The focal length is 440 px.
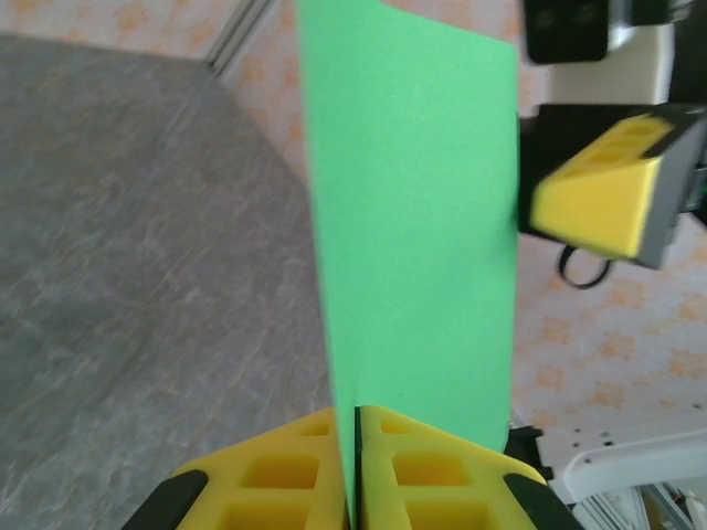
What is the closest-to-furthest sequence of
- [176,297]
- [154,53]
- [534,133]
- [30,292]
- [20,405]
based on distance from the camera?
[534,133] → [20,405] → [30,292] → [176,297] → [154,53]

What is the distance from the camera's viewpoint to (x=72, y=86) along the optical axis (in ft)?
1.669

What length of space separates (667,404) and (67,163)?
0.898m

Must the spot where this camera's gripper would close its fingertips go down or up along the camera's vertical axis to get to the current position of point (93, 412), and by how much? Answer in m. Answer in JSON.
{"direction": "down", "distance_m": 0.077}

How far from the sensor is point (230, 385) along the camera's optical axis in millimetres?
426

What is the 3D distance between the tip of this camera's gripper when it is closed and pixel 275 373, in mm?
397

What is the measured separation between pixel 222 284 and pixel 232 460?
44.6 cm

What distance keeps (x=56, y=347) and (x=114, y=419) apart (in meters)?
0.072

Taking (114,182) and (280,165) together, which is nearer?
(114,182)

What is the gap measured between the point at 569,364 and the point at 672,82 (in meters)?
0.620

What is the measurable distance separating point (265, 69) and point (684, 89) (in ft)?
2.356

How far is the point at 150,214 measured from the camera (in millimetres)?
480

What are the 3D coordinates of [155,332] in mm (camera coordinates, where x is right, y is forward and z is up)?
(-180, 403, -62)

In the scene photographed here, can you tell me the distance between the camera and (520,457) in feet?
1.514

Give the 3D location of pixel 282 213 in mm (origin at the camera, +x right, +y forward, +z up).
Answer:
(-100, 663, 80)

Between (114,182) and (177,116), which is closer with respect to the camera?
(114,182)

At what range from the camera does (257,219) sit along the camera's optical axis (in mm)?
612

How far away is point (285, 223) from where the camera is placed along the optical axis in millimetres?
652

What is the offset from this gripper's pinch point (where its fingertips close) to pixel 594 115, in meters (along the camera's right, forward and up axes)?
(0.111, 0.103, 0.103)

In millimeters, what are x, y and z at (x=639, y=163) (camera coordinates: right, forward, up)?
(95, 141, 34)

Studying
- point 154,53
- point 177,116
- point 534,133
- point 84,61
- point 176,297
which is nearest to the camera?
point 534,133

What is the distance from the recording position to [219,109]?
0.707 metres

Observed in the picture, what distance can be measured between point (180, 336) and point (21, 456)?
0.156 metres

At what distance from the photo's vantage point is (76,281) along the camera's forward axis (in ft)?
1.242

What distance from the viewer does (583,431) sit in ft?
1.482

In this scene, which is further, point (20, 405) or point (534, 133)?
point (20, 405)

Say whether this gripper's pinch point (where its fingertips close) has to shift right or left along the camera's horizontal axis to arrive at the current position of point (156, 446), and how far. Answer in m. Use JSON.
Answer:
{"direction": "left", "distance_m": 0.155}
